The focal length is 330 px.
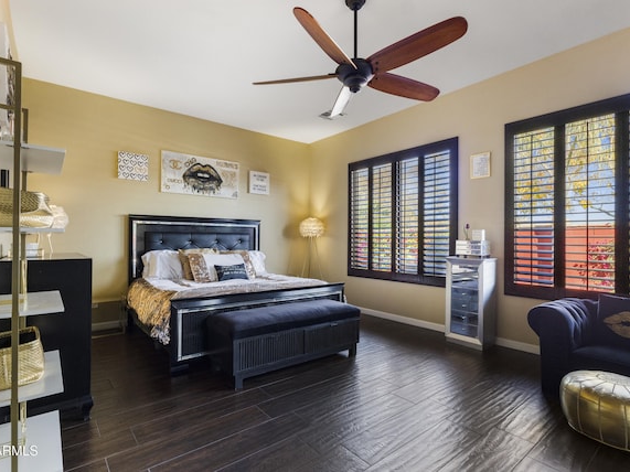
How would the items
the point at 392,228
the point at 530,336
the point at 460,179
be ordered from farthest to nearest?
the point at 392,228 > the point at 460,179 > the point at 530,336

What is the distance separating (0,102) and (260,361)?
252cm

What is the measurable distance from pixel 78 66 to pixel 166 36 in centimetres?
130

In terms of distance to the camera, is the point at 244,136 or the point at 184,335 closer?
the point at 184,335

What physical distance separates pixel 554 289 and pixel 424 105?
2772 mm

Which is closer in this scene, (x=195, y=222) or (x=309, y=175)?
(x=195, y=222)

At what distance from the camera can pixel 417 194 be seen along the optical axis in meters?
4.61

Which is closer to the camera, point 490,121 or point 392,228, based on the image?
point 490,121

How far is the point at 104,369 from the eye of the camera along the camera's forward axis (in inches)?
117

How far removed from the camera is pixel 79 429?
6.74 ft

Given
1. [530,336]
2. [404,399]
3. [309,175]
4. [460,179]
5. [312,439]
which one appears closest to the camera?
[312,439]

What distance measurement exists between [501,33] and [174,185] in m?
4.27

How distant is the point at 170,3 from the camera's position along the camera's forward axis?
2572 mm

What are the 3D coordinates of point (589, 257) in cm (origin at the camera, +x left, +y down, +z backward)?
(-261, 20, -314)

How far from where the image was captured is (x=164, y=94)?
164 inches

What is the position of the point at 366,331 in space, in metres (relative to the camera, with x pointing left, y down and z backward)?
(-0.68, 1.25, -4.31)

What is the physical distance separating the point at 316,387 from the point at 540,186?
10.0 feet

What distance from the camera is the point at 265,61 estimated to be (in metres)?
3.40

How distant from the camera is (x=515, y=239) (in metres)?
3.66

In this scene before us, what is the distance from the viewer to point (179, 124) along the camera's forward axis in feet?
15.8

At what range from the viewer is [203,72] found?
3.63m

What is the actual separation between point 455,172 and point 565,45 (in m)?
1.57

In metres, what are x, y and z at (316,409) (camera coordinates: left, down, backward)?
(-0.01, 1.24, -2.33)
